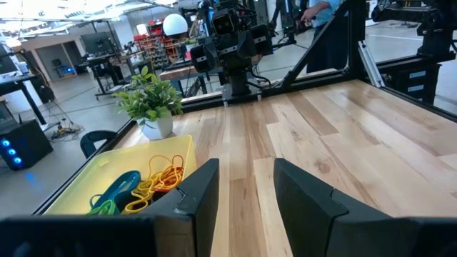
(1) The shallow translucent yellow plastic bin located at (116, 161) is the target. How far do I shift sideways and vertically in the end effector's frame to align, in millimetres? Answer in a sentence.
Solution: It's 227 mm to the left and 150 mm down in the gripper's frame.
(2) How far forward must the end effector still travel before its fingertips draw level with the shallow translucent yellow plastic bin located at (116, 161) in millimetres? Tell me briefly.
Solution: I'd say 293 mm.
